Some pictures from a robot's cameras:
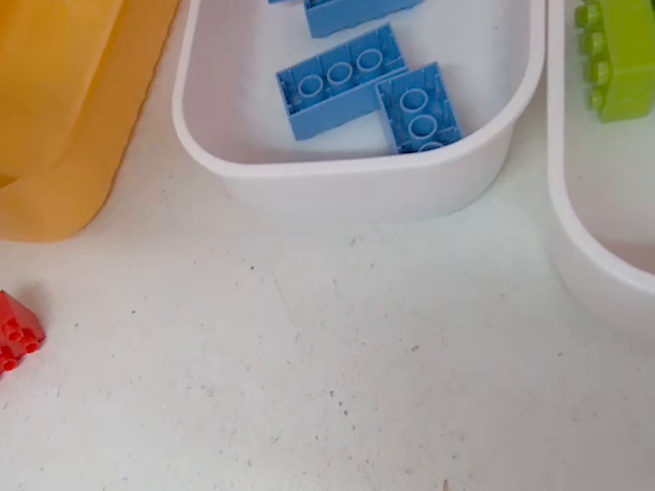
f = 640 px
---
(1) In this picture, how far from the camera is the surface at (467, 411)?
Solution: About 28.9 cm.
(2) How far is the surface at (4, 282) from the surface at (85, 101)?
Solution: About 12.1 cm.
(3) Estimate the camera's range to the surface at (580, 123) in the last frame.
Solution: About 34.1 cm.
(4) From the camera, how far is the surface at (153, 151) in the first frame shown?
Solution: About 39.3 cm.
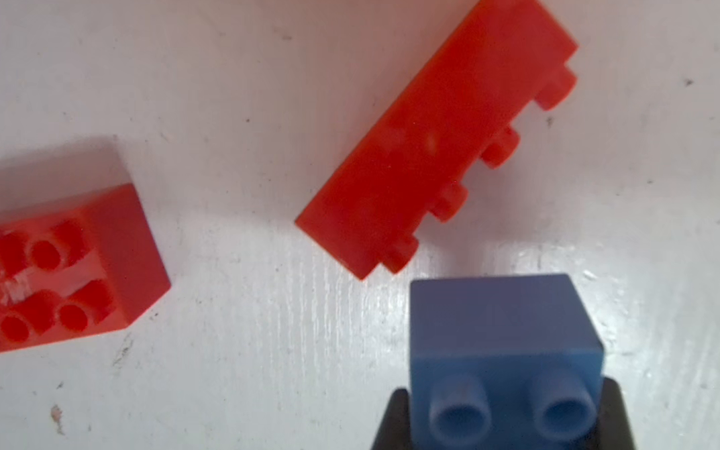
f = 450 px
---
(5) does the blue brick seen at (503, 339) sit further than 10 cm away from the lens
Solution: No.
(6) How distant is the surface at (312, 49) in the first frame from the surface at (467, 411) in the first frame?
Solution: About 21.8 cm.
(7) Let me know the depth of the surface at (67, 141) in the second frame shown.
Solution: About 13.8 cm.
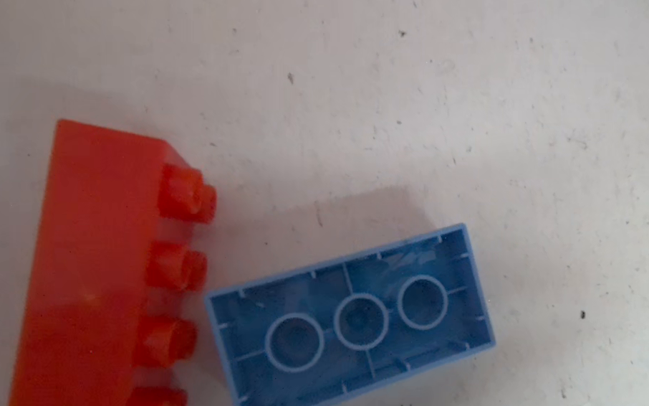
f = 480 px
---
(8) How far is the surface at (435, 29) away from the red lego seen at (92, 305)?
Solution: About 11.5 cm.
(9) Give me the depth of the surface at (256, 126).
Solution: About 15.0 cm.
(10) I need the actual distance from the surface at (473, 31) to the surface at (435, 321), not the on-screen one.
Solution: About 9.0 cm.
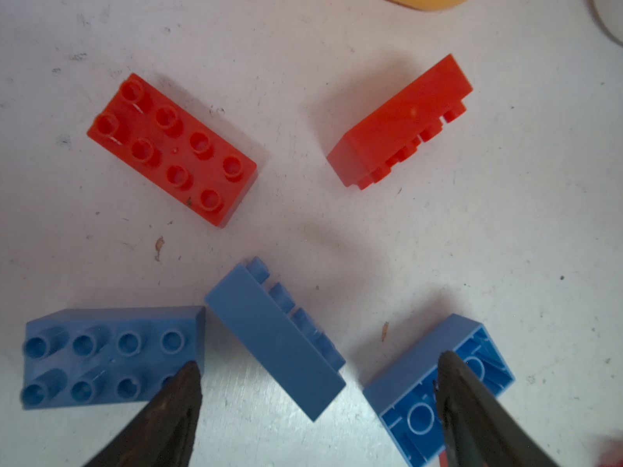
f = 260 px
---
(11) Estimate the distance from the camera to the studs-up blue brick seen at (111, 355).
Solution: About 10.2 cm.
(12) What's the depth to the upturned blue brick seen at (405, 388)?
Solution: About 8.2 cm.
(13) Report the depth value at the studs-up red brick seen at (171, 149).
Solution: About 10.9 cm.
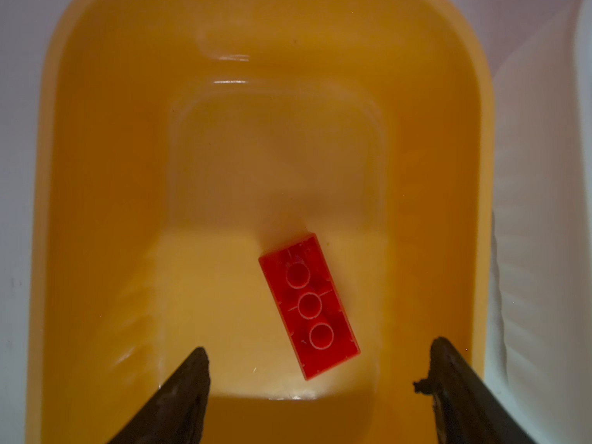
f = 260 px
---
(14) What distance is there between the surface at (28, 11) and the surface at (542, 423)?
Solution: About 36.1 cm.
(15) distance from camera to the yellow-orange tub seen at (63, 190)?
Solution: About 9.5 cm.
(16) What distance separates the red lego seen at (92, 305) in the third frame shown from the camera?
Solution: About 11.1 cm.
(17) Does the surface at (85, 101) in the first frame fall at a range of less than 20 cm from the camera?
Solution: No.
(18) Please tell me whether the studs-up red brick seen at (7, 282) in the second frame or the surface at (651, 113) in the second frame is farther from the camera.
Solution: The studs-up red brick seen at (7, 282) in the second frame.
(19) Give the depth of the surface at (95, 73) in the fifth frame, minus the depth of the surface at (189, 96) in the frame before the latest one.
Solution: -2.5 cm.
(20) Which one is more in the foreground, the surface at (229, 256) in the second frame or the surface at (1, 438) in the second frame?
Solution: The surface at (229, 256) in the second frame.
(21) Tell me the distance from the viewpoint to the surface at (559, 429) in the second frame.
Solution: About 7.1 cm.
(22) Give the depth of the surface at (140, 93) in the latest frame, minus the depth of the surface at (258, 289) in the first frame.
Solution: -20.8 cm.
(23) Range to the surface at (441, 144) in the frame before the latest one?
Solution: About 15.5 cm.
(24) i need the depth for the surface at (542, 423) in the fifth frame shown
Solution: About 14.1 cm.
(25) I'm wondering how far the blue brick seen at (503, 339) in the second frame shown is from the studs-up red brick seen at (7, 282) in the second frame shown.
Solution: About 12.7 cm.
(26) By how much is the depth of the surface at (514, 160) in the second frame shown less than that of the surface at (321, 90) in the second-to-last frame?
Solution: 2.6 cm.
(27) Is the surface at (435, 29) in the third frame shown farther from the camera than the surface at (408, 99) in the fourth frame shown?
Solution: Yes.
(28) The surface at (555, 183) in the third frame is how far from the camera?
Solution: About 14.8 cm.
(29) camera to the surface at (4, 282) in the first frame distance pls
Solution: About 37.0 cm.
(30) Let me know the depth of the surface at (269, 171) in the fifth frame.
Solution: About 15.5 cm.
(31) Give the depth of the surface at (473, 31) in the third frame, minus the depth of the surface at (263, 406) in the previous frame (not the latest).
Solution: 2.5 cm.
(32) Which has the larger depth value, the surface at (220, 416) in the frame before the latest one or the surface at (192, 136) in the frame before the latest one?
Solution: The surface at (220, 416) in the frame before the latest one.
